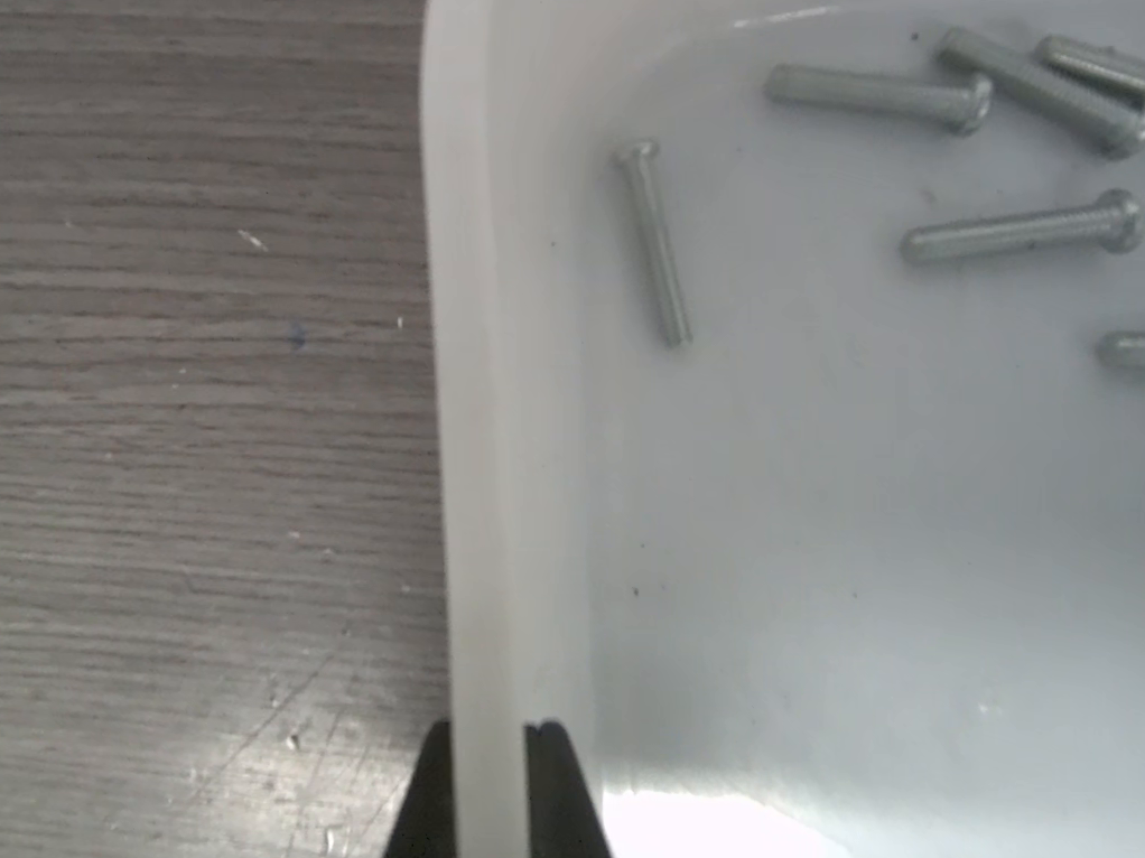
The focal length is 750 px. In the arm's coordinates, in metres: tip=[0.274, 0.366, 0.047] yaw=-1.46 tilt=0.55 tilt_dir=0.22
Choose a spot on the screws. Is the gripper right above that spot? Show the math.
Screws: at (1022, 230)
Where the gripper would land: (519, 758)
Offset right in the image ≈ 0.081 m
Offset up in the image ≈ 0.068 m
Image right, in the arm's axes = (cos(yaw), sin(yaw)) = (cos(-1.46), sin(-1.46)) = (0.111, -0.994)
Image up, in the arm's axes = (-sin(yaw), cos(yaw)) = (0.994, 0.111)
Move = offset right × image right + offset up × image up = 0.081 × (0.111, -0.994) + 0.068 × (0.994, 0.111) = (0.077, -0.073) m
New position = tip + move = (0.274, 0.366) + (0.077, -0.073) = (0.351, 0.293) m
Distance to move = √(0.077² + (-0.073)²) = 0.106 m
Lined up (within 0.02 m)? 0.106 ≥ 0.02, so no
